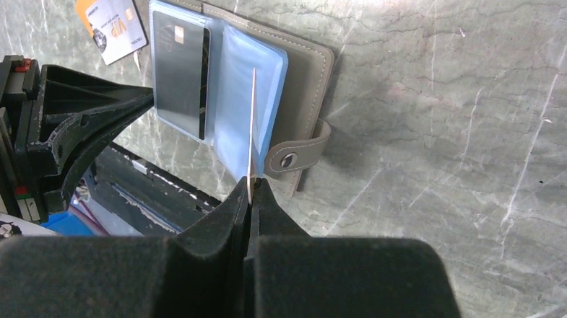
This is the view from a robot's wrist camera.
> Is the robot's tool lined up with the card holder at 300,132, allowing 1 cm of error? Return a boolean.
false
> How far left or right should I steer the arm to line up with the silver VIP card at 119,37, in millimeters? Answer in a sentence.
I need to move sideways to line up with the silver VIP card at 119,37, and the move is 130 mm to the left.
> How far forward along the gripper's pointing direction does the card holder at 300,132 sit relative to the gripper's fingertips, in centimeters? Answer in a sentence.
The fingertips would come level with the card holder at 300,132 after a forward move of 5.1 cm.
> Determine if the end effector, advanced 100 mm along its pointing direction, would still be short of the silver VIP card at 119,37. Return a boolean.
true
